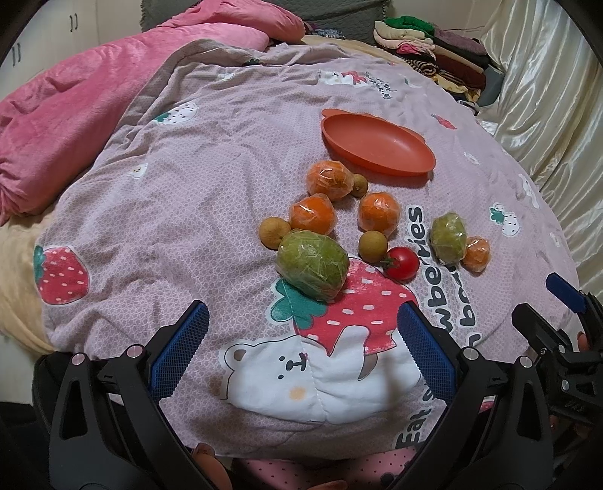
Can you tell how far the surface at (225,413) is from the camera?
Approx. 12cm
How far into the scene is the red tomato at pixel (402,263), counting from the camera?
Approx. 18cm
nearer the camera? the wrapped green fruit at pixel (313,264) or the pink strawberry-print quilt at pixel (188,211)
The wrapped green fruit
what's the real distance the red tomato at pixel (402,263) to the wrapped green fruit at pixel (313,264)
Approx. 8cm
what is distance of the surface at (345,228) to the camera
Approx. 21cm
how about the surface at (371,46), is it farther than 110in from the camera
No
